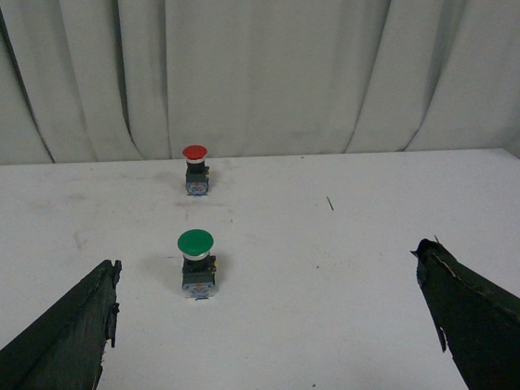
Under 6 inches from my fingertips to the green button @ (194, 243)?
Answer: no
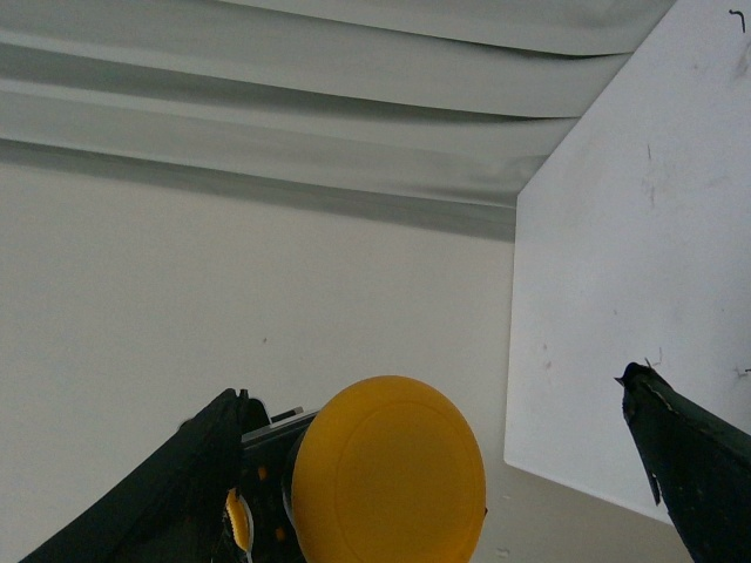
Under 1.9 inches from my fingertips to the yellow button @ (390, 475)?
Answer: yes
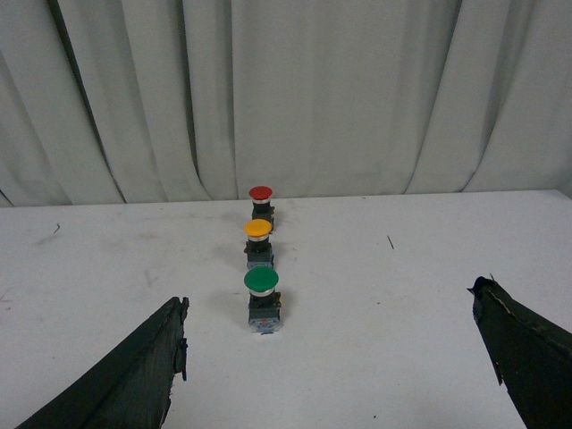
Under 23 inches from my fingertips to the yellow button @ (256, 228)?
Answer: yes
